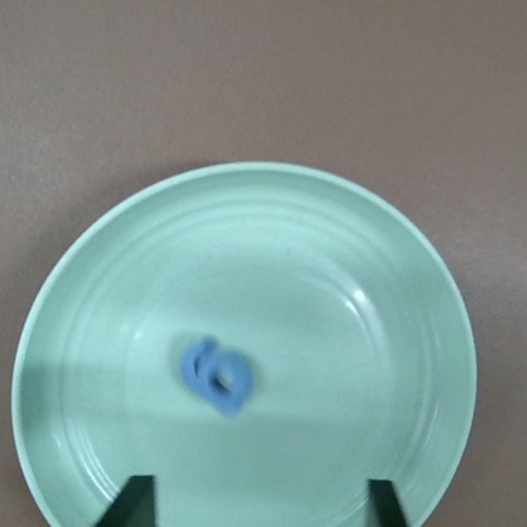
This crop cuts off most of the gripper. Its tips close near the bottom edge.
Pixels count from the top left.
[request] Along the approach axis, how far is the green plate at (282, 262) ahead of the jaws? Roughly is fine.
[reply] 9 centimetres
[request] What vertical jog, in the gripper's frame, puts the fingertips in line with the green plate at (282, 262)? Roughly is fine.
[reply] 8 centimetres up
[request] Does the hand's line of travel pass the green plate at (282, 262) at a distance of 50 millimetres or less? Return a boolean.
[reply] false
